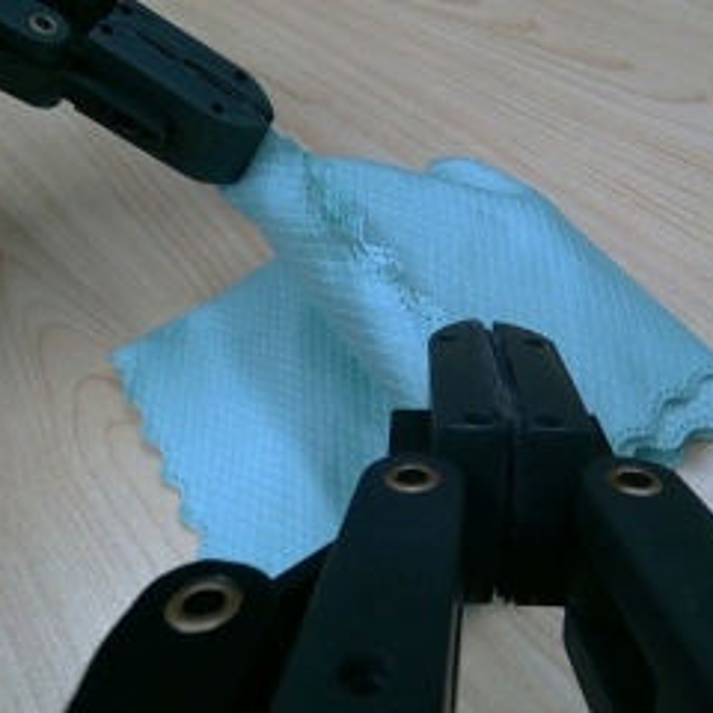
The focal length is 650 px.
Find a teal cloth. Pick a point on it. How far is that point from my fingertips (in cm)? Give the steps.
Where the fingertips would meet: at (483, 393), depth ≈ 11.2 cm
Teal cloth: at (268, 378), depth ≈ 18.7 cm
Forward = object depth - fingertip depth = 18.7 - 11.2 = 7.5 cm
Right of the fingertips ≈ -5.6 cm
Down from the fingertips ≈ 0.0 cm
Distance = √(forward² + right² + down²) = √(7.5² + (-5.6)² + 0.0²) = 9.4 cm
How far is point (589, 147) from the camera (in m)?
0.228
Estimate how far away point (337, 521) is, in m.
0.160
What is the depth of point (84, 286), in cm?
22.0
